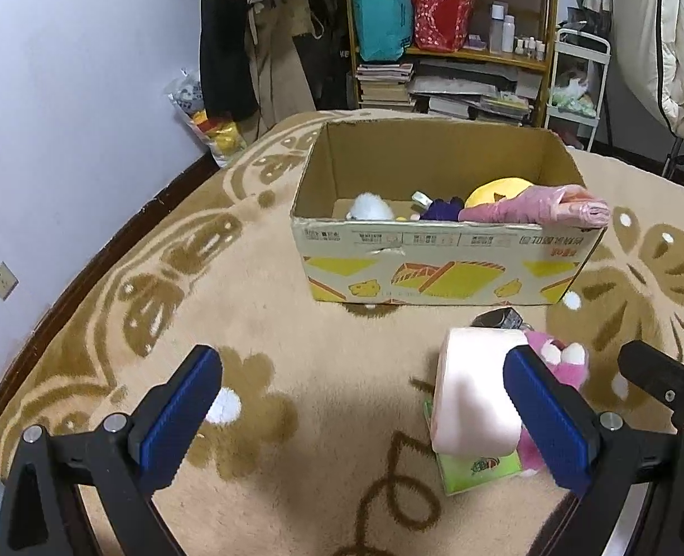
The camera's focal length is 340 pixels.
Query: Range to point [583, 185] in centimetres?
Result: 23.5 cm.
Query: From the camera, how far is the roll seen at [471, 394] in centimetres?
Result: 17.6 cm.
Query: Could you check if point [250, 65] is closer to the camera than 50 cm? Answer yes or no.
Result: No.
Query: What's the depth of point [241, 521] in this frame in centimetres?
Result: 20.3 cm.
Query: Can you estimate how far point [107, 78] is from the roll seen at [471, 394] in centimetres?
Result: 125.1 cm.
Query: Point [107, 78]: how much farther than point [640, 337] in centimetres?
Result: 53.3 cm.
